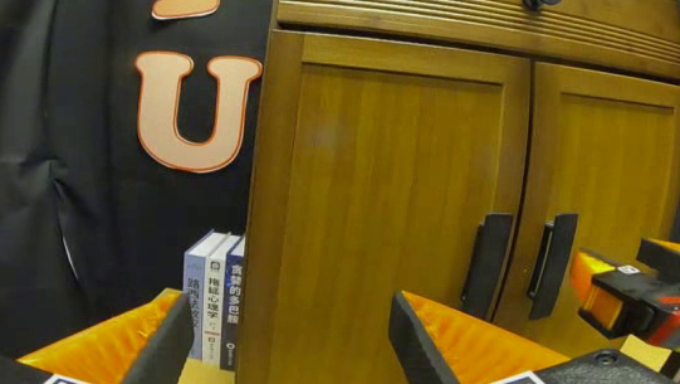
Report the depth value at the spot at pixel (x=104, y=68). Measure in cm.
85.2
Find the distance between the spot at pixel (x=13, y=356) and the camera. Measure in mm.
681
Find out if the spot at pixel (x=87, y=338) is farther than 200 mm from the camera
Nope
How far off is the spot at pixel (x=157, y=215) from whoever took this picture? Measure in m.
0.932
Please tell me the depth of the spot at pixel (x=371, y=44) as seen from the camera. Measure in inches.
13.6
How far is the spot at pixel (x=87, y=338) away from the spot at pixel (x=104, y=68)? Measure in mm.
996
